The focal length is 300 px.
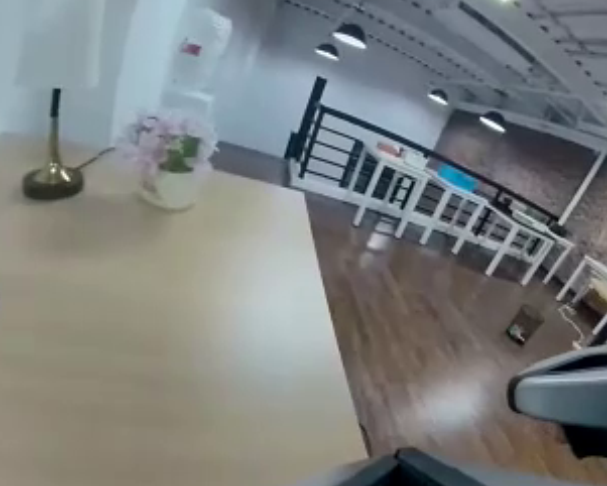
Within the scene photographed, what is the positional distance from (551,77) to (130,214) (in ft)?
17.341

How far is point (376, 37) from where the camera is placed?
5360 millimetres

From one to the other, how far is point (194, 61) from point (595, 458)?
11.039ft

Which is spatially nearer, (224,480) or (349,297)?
(224,480)

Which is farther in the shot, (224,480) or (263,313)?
(263,313)

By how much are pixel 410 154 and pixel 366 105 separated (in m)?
3.271

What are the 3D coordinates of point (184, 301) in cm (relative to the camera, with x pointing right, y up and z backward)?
(-16.9, -7.7, -43.0)

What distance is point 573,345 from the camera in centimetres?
217.9

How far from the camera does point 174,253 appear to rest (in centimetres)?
52.7

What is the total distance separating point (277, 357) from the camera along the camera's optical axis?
0.379 metres

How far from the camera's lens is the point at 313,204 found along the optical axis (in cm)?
332.7

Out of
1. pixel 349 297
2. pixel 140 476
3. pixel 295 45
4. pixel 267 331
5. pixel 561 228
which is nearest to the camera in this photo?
pixel 140 476

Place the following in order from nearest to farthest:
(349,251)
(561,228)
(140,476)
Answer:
1. (140,476)
2. (349,251)
3. (561,228)

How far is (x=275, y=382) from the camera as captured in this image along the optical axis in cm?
34.4

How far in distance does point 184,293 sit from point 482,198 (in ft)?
11.471

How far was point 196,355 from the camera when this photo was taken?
13.86 inches

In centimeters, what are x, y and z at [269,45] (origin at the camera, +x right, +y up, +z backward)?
(-77.2, 360.9, -540.4)

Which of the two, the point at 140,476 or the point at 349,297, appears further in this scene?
the point at 349,297

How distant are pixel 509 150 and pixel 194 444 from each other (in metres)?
7.234

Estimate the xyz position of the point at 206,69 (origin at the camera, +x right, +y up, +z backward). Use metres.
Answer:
(-0.596, 1.010, -1.757)

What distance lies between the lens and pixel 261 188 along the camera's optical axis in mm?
925

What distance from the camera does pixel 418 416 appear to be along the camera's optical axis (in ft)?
3.847

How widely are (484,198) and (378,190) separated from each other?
1.347 metres
